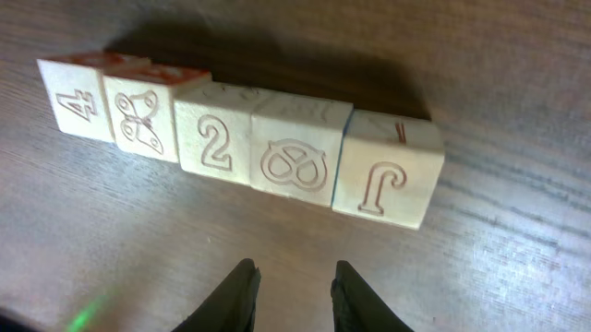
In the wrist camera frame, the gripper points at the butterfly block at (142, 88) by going up.
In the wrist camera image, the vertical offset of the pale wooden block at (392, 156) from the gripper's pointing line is 3.6 cm up.
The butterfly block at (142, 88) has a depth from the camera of 10.8 cm.
